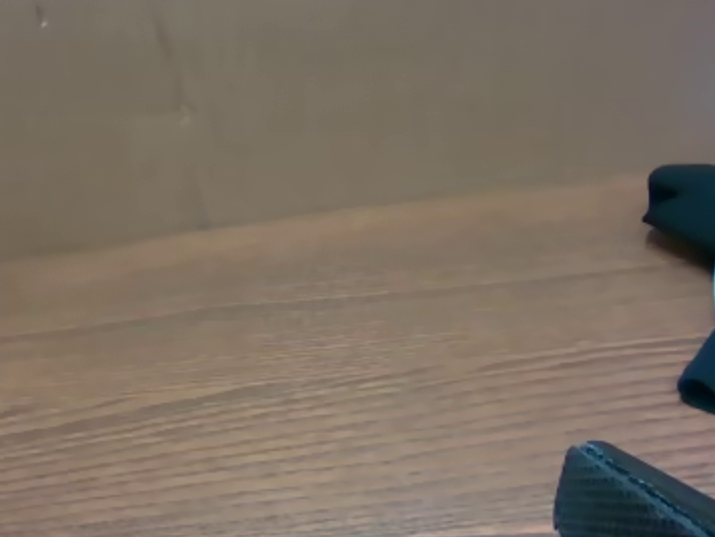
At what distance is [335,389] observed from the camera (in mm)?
404

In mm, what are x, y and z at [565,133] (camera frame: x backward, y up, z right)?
(-619, 124, 186)

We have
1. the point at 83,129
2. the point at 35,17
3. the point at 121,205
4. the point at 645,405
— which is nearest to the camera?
the point at 645,405

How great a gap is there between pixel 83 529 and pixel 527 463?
22.7 cm

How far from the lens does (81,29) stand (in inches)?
20.74

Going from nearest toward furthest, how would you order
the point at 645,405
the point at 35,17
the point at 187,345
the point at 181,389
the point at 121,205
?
the point at 645,405
the point at 181,389
the point at 187,345
the point at 35,17
the point at 121,205

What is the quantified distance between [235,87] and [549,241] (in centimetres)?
29.5

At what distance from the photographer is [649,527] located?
3.23 inches

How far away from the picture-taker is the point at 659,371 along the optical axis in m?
0.393

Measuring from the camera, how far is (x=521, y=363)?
1.347ft

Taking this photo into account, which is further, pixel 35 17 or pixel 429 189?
pixel 429 189

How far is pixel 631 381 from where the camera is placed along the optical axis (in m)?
0.388

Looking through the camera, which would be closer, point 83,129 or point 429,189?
point 83,129

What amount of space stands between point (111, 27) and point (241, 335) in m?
0.296

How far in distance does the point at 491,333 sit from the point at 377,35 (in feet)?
0.913

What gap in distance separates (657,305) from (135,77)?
44.6 centimetres

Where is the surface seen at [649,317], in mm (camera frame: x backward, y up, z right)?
(-440, -30, 180)

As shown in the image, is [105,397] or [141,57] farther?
[141,57]

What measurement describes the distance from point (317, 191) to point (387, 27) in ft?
0.533

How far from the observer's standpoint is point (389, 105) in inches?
23.22

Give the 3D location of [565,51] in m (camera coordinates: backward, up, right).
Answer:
(-0.583, 0.188, 0.177)

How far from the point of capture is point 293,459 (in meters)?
0.356

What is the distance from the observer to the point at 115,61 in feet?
1.785
